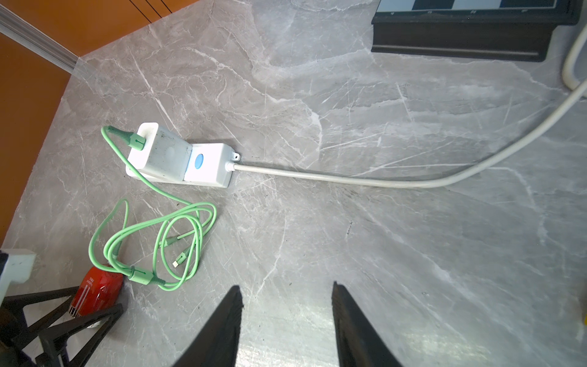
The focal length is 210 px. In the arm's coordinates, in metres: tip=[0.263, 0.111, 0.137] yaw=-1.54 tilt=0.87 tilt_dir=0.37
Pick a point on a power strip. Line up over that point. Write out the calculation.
Power strip: at (209, 165)
Where the gripper would land: (334, 275)
Error right in the picture ≈ -0.146 m
Error up in the picture ≈ 0.120 m
Picture right, in the arm's axes = (cos(yaw), sin(yaw)) = (cos(-1.54), sin(-1.54)) = (0.031, -1.000)
Picture up, in the arm's axes = (-sin(yaw), cos(yaw)) = (1.000, 0.031)
Move = error right * picture right + error up * picture up = -0.146 * (0.031, -1.000) + 0.120 * (1.000, 0.031) = (0.115, 0.150) m
Target = tip + move = (0.263, 0.111) + (0.115, 0.150) = (0.378, 0.261) m
Distance to move = sqrt(0.115^2 + 0.150^2) = 0.189 m
Lined up already (within 0.02 m)? 0.189 >= 0.02, so no
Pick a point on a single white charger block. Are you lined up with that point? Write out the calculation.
Single white charger block: at (162, 152)
Where the gripper would land: (334, 275)
Error right in the picture ≈ -0.181 m
Error up in the picture ≈ 0.124 m
Picture right, in the arm's axes = (cos(yaw), sin(yaw)) = (cos(-1.54), sin(-1.54)) = (0.031, -1.000)
Picture up, in the arm's axes = (-sin(yaw), cos(yaw)) = (1.000, 0.031)
Move = error right * picture right + error up * picture up = -0.181 * (0.031, -1.000) + 0.124 * (1.000, 0.031) = (0.118, 0.185) m
Target = tip + move = (0.263, 0.111) + (0.118, 0.185) = (0.381, 0.296) m
Distance to move = sqrt(0.118^2 + 0.185^2) = 0.219 m
Lined up (within 0.02 m)? 0.219 >= 0.02, so no
